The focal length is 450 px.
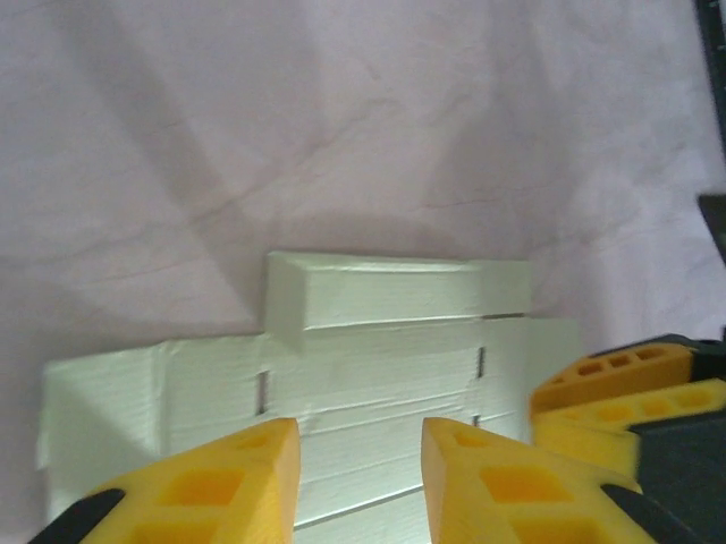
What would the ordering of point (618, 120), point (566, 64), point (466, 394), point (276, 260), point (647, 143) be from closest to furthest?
point (276, 260), point (466, 394), point (566, 64), point (618, 120), point (647, 143)

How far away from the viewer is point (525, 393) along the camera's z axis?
0.31 meters

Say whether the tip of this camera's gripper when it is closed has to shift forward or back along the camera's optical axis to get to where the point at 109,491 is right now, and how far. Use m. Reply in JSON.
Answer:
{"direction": "back", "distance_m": 0.030}

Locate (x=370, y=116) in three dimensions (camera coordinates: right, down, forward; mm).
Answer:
(7, -81, 228)

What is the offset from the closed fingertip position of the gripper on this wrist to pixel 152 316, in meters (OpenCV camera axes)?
(-0.083, -0.018, 0.087)

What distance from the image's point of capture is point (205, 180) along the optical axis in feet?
0.61

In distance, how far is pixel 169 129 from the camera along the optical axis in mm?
178

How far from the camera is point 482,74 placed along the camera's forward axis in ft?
0.88

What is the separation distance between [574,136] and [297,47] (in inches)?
8.66

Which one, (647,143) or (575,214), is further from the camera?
(647,143)

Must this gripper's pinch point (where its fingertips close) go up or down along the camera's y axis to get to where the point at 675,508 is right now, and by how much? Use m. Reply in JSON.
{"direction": "down", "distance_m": 0.035}

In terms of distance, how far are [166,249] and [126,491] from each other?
13.2cm

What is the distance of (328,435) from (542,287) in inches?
7.30

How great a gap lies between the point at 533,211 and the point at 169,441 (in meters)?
0.26

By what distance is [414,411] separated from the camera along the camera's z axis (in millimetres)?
258

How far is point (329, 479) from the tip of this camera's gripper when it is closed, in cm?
15.6

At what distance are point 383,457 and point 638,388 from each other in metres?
0.14

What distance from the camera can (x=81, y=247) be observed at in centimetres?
16.4

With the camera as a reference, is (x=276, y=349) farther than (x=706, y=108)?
No

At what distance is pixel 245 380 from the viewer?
202 mm

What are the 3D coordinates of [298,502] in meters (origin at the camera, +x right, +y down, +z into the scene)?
(-0.029, 0.115, 0.222)

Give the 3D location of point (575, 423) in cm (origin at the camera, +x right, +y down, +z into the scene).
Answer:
(7.5, 5.1, 15.1)

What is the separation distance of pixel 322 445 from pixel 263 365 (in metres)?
0.06

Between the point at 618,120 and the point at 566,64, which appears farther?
the point at 618,120

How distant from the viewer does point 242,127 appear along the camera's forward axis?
19.3 cm

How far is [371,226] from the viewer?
233 millimetres

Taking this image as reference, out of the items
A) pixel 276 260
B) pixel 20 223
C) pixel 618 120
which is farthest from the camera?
pixel 618 120
